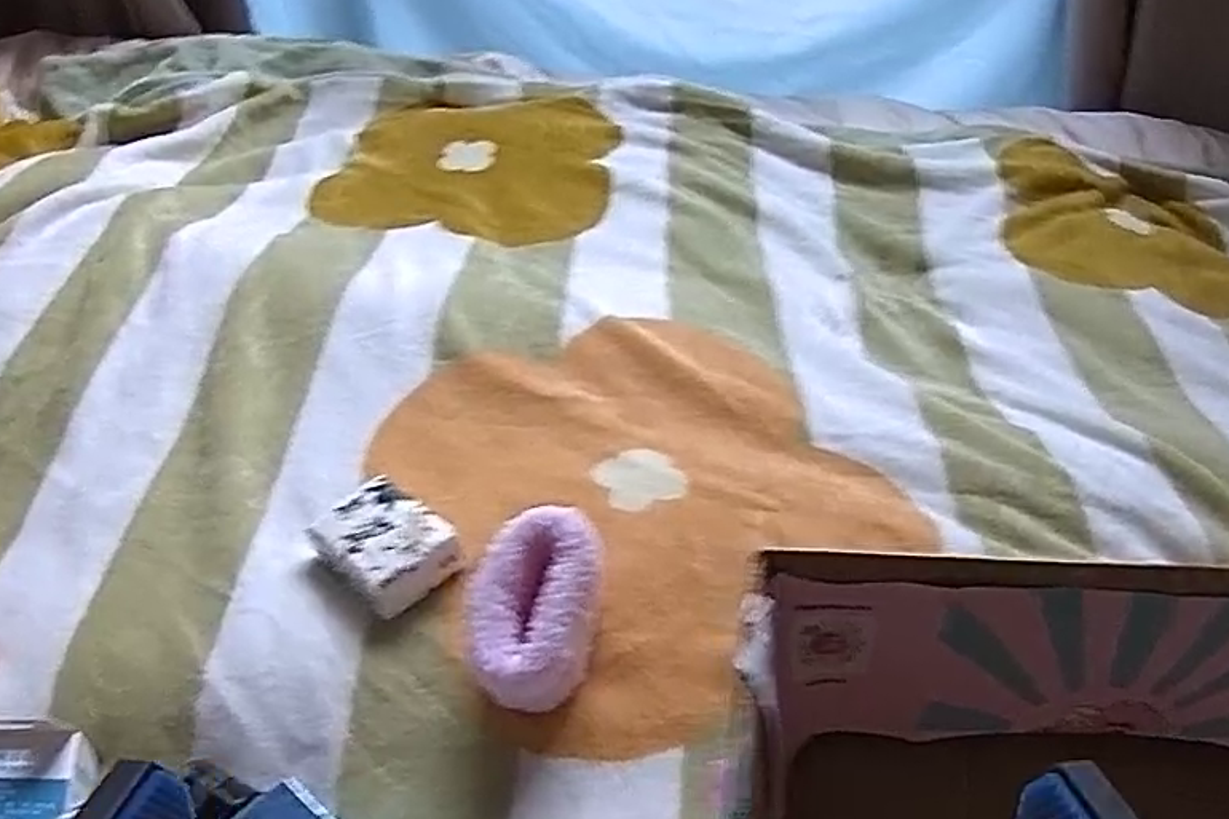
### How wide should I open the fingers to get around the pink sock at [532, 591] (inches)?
2.0 in wide.

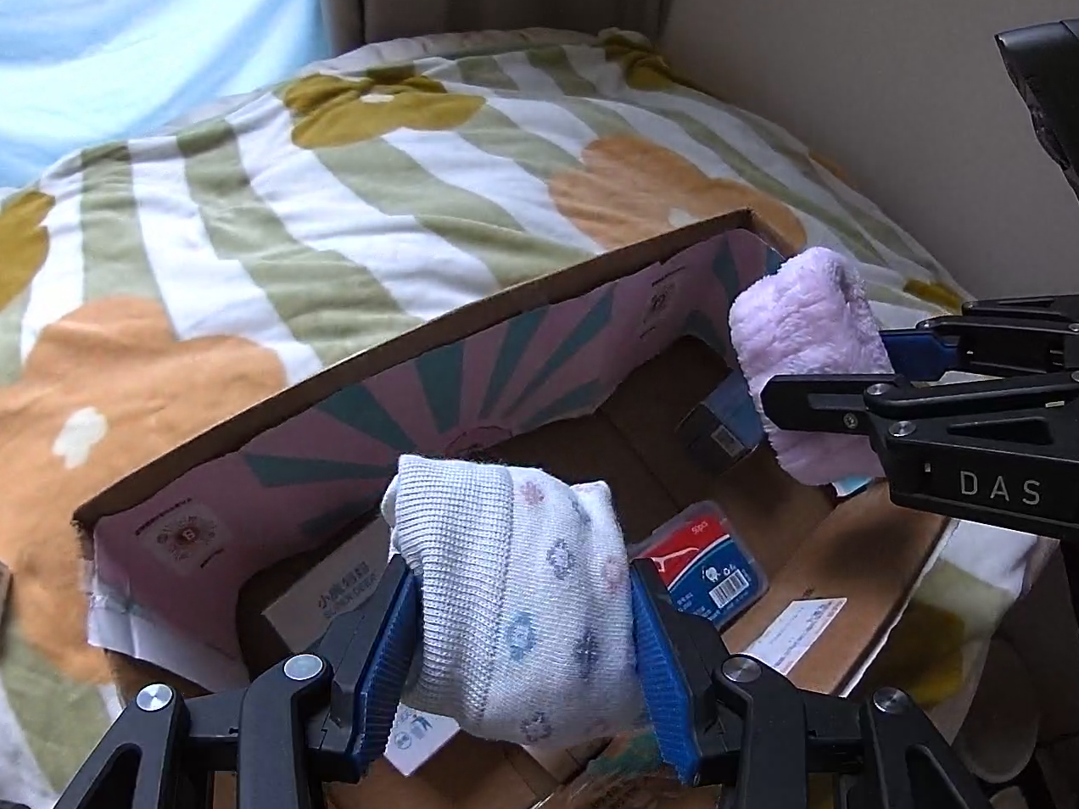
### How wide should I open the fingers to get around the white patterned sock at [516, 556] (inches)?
1.7 in wide.

